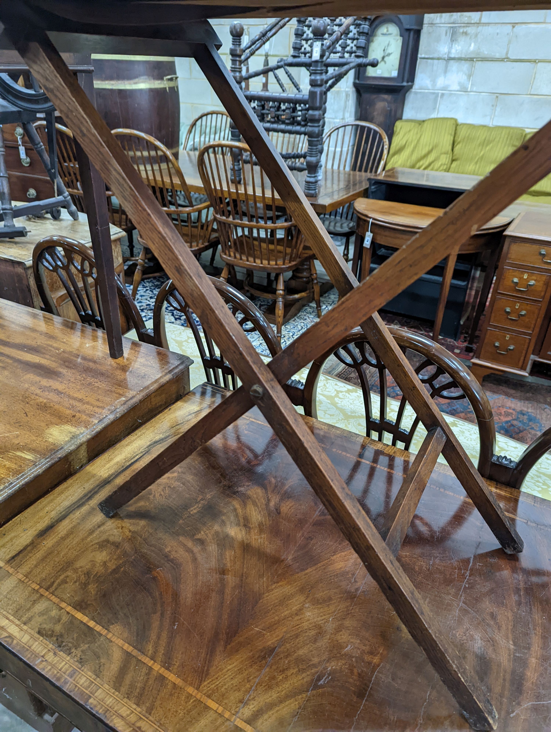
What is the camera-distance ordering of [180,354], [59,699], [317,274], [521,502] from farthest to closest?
1. [317,274]
2. [180,354]
3. [521,502]
4. [59,699]

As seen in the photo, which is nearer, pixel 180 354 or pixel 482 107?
pixel 180 354

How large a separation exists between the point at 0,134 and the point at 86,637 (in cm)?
191

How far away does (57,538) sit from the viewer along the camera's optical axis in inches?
31.6

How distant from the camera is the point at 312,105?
242cm

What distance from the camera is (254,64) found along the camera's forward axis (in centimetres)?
459

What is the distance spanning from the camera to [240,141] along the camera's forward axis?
3449 mm

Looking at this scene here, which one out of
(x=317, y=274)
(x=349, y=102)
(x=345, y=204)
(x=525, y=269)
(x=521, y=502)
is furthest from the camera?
(x=349, y=102)

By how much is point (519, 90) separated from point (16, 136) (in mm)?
3360

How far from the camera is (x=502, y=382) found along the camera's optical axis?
2383 millimetres

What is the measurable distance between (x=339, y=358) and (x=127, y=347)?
0.53 m

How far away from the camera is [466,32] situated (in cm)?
365

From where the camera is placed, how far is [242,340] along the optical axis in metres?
0.66

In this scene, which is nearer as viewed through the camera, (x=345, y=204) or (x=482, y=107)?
(x=345, y=204)

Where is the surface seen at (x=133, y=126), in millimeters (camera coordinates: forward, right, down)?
(3207, -898, -1508)

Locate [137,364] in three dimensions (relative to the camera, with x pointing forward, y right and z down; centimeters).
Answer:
(117, -32, 0)

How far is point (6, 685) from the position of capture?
2.63 ft

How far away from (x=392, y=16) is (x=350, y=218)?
5.05 feet

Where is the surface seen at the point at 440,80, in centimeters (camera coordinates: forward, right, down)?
(386, 125, -217)

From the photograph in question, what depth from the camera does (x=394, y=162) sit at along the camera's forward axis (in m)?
3.93

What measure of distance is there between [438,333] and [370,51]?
2.77 metres

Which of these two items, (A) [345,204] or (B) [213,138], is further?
(B) [213,138]

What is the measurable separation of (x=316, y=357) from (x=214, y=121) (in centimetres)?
445
